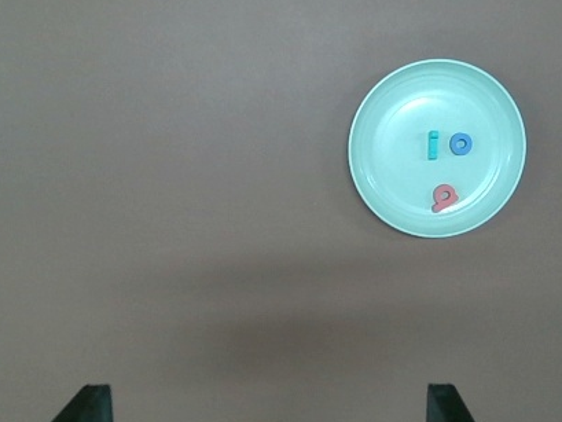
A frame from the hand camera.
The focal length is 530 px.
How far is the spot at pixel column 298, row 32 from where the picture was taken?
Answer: about 59.2 cm
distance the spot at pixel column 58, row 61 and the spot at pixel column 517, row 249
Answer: about 57.5 cm
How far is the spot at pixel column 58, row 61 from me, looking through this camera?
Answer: about 61.0 cm
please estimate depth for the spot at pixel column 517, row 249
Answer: about 61.9 cm
